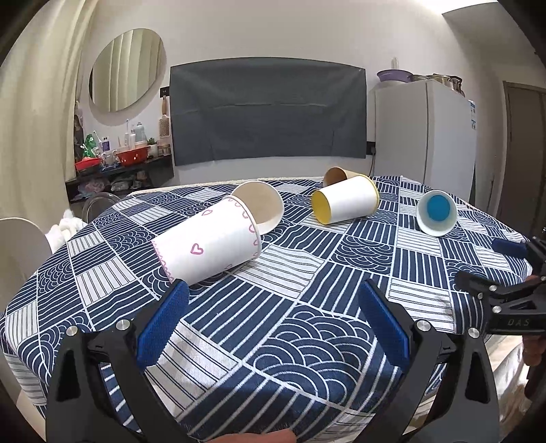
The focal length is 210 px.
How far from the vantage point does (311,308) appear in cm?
16.2

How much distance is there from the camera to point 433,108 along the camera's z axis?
63.4cm

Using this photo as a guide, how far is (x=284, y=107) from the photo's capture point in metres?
1.03

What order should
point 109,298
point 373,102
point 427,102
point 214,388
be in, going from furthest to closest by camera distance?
point 373,102 → point 427,102 → point 109,298 → point 214,388

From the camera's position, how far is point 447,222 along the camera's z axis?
0.28 metres

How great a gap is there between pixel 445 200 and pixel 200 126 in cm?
113.8

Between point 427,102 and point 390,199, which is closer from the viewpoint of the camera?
point 390,199

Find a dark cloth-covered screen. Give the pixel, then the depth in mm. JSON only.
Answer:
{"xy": [270, 109], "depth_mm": 1029}

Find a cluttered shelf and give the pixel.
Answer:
[119,160]

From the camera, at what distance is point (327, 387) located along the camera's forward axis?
0.311ft

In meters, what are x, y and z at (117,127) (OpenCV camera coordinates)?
(-0.932, -0.570, 0.923)

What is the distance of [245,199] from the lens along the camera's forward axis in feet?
0.91

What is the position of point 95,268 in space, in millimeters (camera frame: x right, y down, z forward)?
(-228, 60, 196)

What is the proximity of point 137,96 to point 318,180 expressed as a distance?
1.15 meters

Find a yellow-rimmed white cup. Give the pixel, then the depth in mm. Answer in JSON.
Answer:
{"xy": [345, 204], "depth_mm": 292}

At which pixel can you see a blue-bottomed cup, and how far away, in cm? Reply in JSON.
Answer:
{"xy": [437, 213], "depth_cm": 31.1}

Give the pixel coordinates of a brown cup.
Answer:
(336, 176)

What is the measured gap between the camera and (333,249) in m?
0.25

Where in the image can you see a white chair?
(20, 249)

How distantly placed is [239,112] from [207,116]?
0.18m

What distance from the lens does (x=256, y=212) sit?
297mm

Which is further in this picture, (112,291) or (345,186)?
(345,186)
